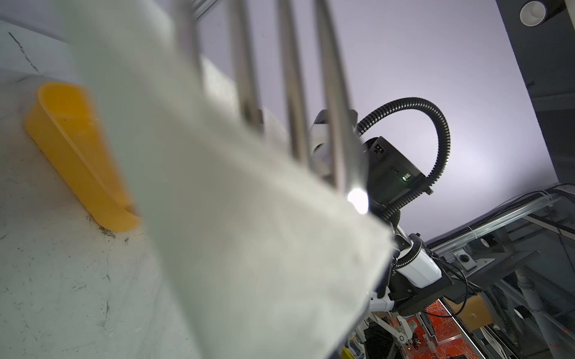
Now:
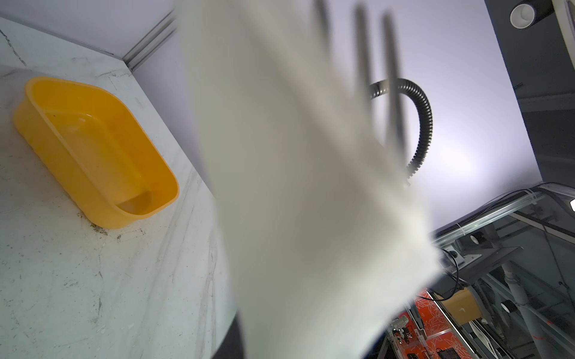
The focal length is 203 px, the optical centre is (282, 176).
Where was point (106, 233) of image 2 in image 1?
[114, 236]
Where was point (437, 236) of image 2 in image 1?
[446, 240]
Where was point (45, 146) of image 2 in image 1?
[55, 149]
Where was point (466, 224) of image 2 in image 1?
[478, 227]
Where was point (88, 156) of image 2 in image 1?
[96, 160]
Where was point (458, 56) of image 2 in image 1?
[468, 55]
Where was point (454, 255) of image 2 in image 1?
[465, 259]
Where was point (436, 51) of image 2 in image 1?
[445, 50]
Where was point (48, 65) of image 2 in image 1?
[59, 70]
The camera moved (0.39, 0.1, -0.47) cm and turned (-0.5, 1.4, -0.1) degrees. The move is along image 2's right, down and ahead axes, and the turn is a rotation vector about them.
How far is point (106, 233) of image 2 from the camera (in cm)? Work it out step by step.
Same point in image 1: (114, 236)
Lens distortion: small
With the camera's turn undone = (114, 236) rotated by (0.5, -1.4, 0.1) degrees = (106, 235)
Disparity in y = 235 − 233 = 2 px, too small to triangulate
Estimated depth ≈ 33.2 cm
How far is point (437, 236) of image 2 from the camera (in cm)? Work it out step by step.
Same point in image 1: (446, 240)
Lens distortion: small
With the camera's turn undone = (446, 240) rotated by (0.5, -1.4, 0.1) degrees = (437, 237)
Disparity in y = 237 − 236 = 1 px, too small to triangulate
Estimated depth ≈ 71.0 cm
